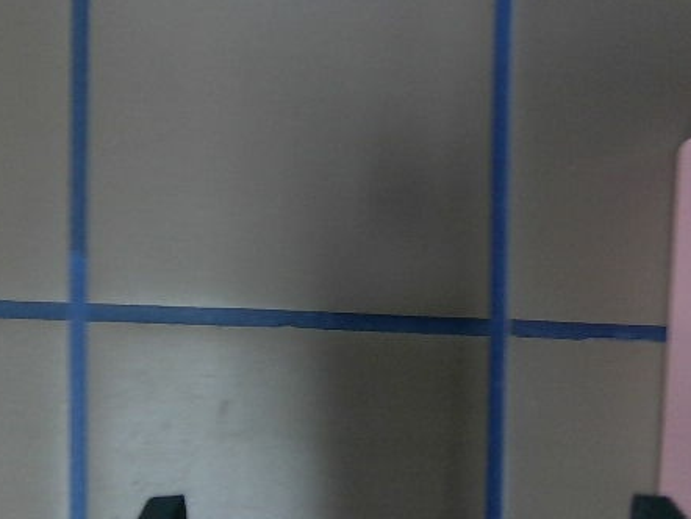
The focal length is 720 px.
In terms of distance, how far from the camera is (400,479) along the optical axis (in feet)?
1.377

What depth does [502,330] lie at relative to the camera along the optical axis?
41.5 centimetres

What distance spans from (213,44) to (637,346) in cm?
29.7

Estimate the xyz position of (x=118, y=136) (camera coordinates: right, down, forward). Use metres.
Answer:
(-0.127, -0.069, 0.405)

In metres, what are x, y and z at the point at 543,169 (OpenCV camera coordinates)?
(0.113, -0.051, 0.409)

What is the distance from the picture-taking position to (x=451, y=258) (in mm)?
412

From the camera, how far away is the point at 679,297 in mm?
410

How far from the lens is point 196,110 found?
40.5cm

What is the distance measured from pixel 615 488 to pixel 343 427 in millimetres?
163

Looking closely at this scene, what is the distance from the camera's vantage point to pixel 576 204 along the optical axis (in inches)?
16.15

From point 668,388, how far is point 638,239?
8.8 cm

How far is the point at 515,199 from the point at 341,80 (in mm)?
119

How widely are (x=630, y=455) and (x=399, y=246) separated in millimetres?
183

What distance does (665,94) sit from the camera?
406 mm

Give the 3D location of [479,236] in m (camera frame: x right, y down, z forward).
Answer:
(0.076, -0.013, 0.411)

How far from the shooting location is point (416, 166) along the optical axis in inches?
16.06

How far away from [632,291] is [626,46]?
14.0 centimetres

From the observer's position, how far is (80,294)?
0.411 m
